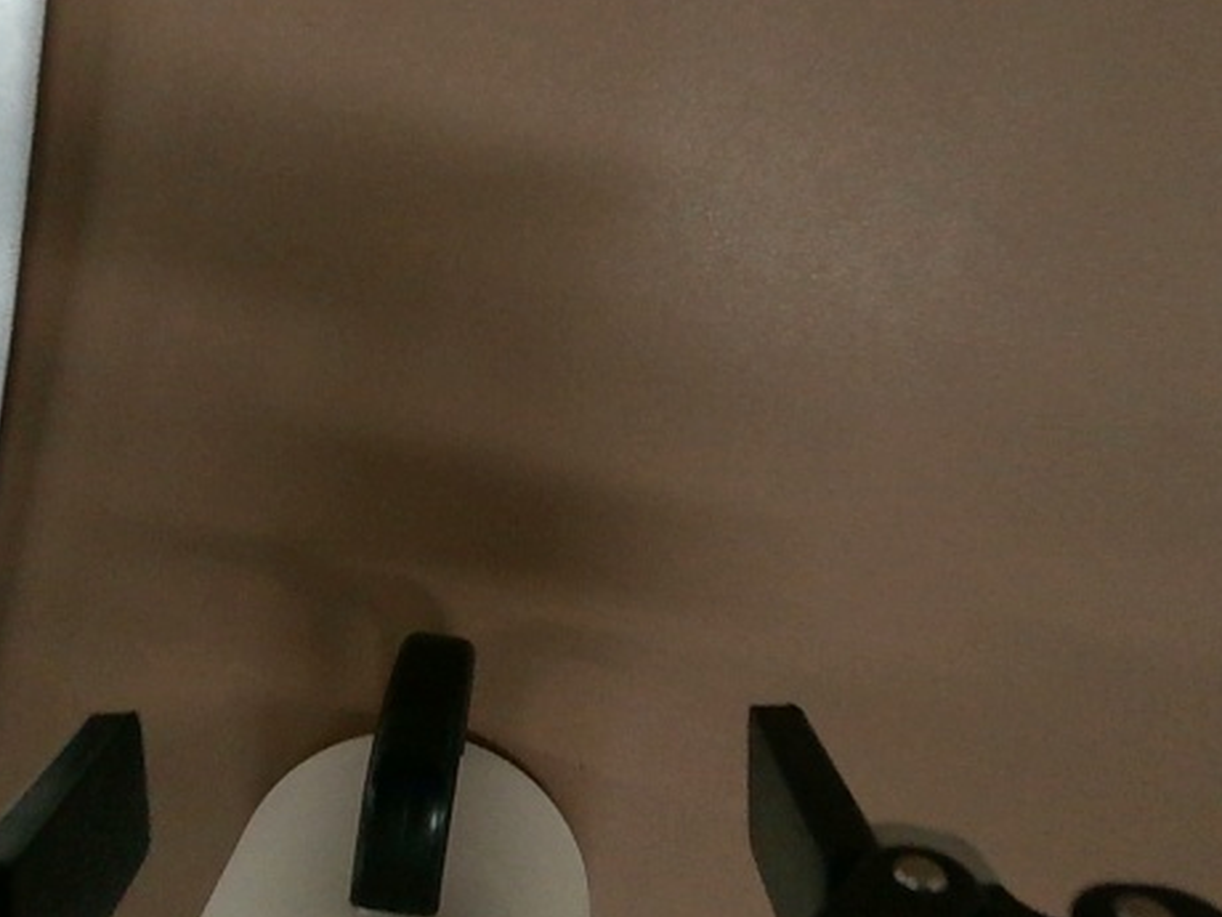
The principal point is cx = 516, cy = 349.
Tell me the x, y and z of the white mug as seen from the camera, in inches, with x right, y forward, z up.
-0.9, 7.1, -3.8
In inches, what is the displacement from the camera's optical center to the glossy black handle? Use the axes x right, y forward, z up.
-0.7, 7.3, -3.2
